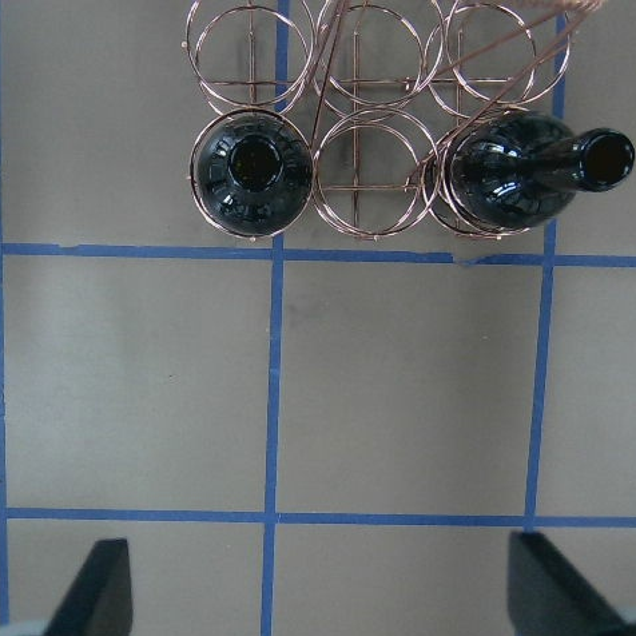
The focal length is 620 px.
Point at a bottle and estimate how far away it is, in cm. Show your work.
Location: (516, 167)
Opposite edges: (518, 113), (558, 212)
Span in pixels = √((558 - 518)² + (212 - 113)²) = 107 px
Real span ≈ 6.4 cm
Distance = focal length × real span / span in pixels = 620 × 6.4 / 107 = 37.1 cm
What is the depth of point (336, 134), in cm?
48.1
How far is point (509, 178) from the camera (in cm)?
35.8
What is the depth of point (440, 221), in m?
0.481
